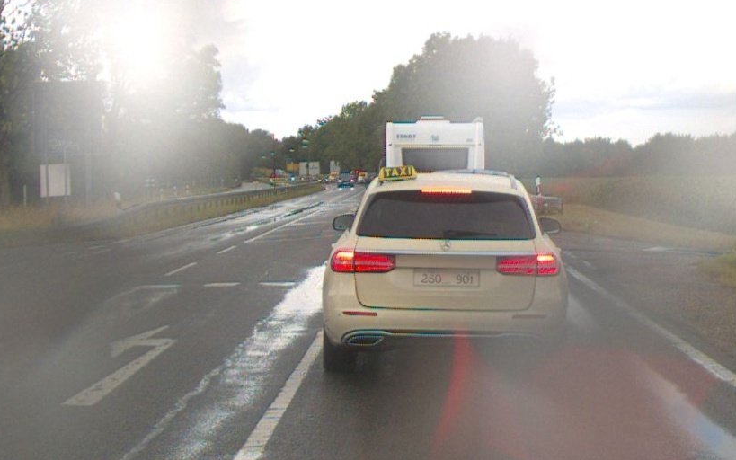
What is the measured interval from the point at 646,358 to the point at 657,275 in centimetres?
1068

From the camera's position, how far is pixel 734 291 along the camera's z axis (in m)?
19.9

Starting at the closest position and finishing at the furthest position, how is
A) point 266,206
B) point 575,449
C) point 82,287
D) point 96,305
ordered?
point 575,449 → point 96,305 → point 82,287 → point 266,206

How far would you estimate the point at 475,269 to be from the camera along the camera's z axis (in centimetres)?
999

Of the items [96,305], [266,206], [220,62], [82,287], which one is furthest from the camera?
[266,206]

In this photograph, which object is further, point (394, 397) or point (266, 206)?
point (266, 206)

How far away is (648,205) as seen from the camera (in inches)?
2585

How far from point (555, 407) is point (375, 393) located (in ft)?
4.18

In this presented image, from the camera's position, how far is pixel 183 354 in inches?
486

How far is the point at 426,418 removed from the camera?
9.57 meters

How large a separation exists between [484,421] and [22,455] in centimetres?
319

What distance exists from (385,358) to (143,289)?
996 centimetres

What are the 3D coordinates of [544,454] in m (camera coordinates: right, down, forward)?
(0.96, 1.16, 7.90)

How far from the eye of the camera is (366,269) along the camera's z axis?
33.2 ft

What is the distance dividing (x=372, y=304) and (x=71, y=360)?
3.22 m

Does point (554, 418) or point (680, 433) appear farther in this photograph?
point (554, 418)

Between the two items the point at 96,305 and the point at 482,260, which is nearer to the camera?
the point at 482,260

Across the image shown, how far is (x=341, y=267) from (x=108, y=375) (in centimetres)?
230

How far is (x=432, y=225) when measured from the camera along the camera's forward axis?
10037 millimetres

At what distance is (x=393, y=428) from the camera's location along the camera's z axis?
9.89m

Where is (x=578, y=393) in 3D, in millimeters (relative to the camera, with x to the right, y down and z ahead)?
(1462, 1079, 10101)

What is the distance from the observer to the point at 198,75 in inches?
2734

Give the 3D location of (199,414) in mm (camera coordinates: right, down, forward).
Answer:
(-1053, 1100, 9198)
